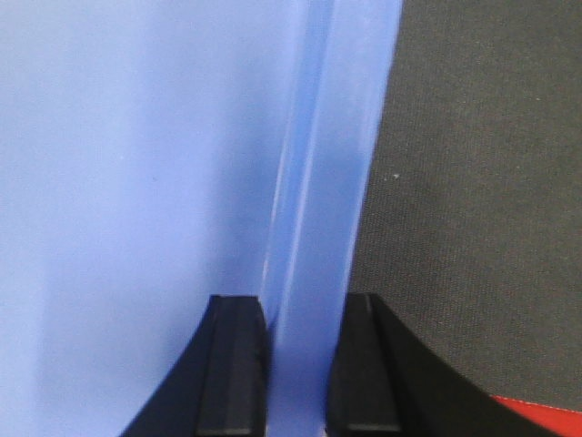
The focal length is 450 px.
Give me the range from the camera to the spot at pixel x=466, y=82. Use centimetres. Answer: 28 centimetres
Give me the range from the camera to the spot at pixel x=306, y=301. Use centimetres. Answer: 9 centimetres
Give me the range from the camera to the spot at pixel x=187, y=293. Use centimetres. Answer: 16 centimetres
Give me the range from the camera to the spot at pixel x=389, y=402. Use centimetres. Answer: 8 centimetres
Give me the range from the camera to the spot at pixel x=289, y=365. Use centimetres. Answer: 9 centimetres
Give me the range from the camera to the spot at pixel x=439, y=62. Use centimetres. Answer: 25 centimetres
